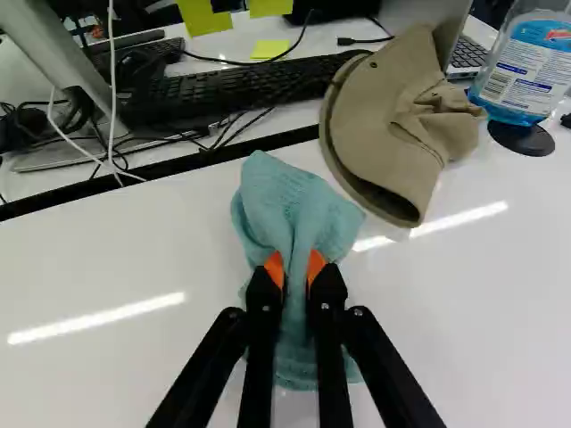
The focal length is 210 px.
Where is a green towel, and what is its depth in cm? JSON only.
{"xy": [286, 209], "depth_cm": 15.9}
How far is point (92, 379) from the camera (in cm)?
17.1
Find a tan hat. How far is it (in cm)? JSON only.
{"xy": [395, 120], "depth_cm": 27.5}
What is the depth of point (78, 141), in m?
0.321
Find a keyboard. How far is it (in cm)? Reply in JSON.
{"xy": [252, 86], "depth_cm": 33.2}
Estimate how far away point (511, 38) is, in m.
0.245
